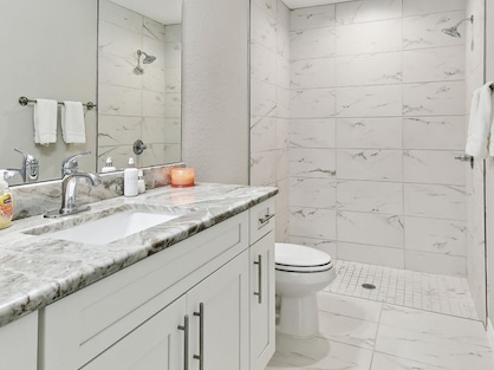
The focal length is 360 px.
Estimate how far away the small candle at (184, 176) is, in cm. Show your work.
Edge pixels: (169, 177), (195, 177)
Real span ≈ 12.7 cm
Span in the image = 195 - 169 = 26 px
Depth = focal length × real span / span in the image = 360 × 12.7 / 26 = 175.8 cm
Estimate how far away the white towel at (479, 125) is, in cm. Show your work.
Edge pixels: (483, 85), (475, 158)
Real span ≈ 34.3 cm
Span in the image = √((483 - 475)² + (158 - 85)²) = 73 px
Depth = focal length × real span / span in the image = 360 × 34.3 / 73 = 169.2 cm
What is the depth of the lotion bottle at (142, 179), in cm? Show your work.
Edge pixels: (141, 168), (142, 193)
Real span ≈ 11.1 cm
Span in the image = √((142 - 141)² + (193 - 168)²) = 25 px
Depth = focal length × real span / span in the image = 360 × 11.1 / 25 = 159.8 cm
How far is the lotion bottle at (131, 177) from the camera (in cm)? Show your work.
Edge pixels: (131, 156), (131, 197)
Real span ≈ 17.2 cm
Span in the image = 197 - 156 = 41 px
Depth = focal length × real span / span in the image = 360 × 17.2 / 41 = 151.0 cm
